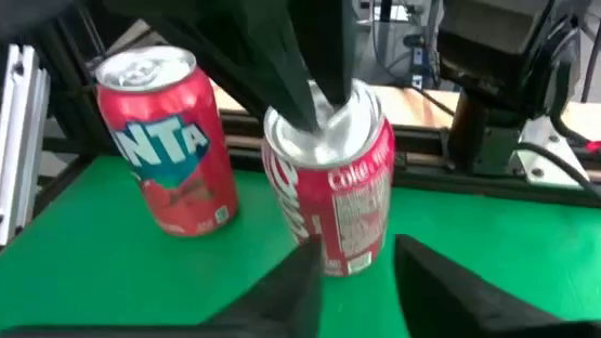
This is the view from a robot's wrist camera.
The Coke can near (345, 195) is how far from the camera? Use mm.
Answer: around 156 mm
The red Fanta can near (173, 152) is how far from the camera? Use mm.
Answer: around 207 mm
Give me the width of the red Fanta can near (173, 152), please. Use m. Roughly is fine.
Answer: around 0.06 m
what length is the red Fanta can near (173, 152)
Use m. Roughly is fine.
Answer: around 0.13 m
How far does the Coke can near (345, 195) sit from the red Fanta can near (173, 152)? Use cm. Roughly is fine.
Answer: around 11 cm
